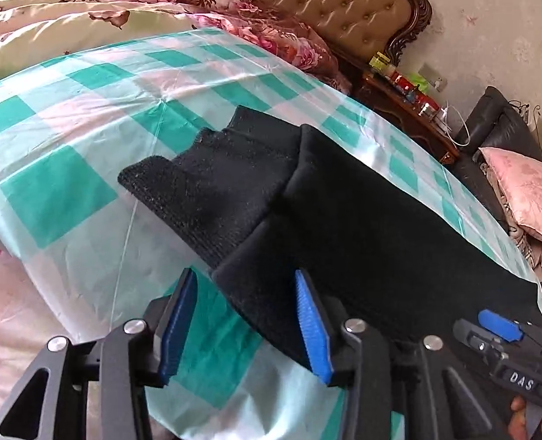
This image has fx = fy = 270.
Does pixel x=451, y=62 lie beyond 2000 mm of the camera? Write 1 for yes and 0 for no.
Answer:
0
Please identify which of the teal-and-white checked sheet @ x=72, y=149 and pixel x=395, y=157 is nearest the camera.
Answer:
the teal-and-white checked sheet @ x=72, y=149
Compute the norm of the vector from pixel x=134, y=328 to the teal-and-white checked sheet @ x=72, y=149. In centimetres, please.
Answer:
about 14.1 cm
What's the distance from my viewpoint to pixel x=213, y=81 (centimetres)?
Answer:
about 28.8 cm
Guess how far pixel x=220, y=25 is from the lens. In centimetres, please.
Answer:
about 57.6 cm
